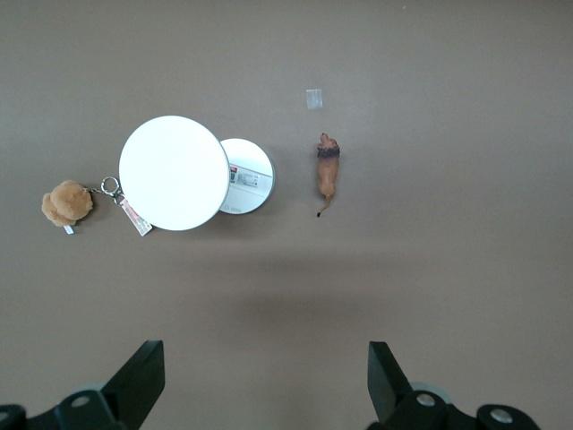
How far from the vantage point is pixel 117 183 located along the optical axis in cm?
58.4

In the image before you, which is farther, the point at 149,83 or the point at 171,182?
the point at 149,83

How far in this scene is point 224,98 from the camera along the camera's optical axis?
0.56 metres

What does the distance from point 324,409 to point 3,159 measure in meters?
0.71

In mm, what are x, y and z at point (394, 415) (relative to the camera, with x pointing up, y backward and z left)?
(-56, -98, -30)

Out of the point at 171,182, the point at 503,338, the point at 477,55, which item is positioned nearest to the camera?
the point at 171,182

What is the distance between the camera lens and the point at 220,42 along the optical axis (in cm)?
54.9

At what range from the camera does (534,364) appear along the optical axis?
23.11 inches

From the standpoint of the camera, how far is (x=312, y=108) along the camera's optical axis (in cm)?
55.6

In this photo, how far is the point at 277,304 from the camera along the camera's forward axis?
596 millimetres

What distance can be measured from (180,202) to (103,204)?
0.31 meters

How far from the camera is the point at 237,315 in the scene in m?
0.60

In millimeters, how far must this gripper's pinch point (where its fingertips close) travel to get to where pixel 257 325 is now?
458

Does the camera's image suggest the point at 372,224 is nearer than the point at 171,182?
No

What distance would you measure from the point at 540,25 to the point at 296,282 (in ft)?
1.80

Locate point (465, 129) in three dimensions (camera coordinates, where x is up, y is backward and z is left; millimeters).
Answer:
(142, -548, -279)

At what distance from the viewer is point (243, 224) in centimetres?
58.3

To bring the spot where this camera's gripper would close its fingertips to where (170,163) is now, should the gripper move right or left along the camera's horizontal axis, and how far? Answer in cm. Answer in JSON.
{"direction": "left", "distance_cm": 11.1}

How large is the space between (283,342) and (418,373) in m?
0.24

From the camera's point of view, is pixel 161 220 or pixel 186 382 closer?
pixel 161 220

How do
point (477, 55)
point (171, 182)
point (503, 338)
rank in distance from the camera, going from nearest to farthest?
point (171, 182)
point (477, 55)
point (503, 338)

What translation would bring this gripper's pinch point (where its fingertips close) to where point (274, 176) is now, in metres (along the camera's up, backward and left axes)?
(0.131, -0.391, 0.013)

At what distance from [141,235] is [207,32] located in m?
0.35

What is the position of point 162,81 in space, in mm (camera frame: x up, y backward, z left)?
(224, -561, 206)

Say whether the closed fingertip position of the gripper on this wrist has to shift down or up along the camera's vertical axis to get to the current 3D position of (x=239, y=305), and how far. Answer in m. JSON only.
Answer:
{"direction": "down", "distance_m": 0.086}

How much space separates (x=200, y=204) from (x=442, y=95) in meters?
0.42

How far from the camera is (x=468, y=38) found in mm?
531
